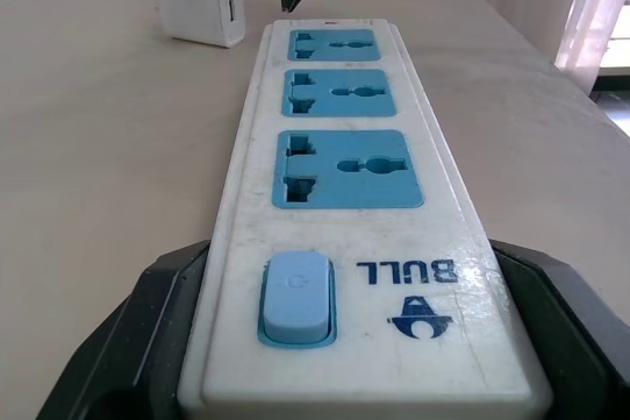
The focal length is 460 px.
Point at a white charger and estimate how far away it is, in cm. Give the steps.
Location: (205, 14)
Endpoints: (156, 1), (243, 11)
Apparent span = sqrt((243 - 156)**2 + (11 - 1)**2) = 88 px
Actual span ~ 5.0 cm
Depth = focal length * actual span / apparent span = 460 * 5.0 / 88 = 26.1 cm
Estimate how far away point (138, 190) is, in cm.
15.4
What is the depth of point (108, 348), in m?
0.065
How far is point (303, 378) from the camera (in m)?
0.067
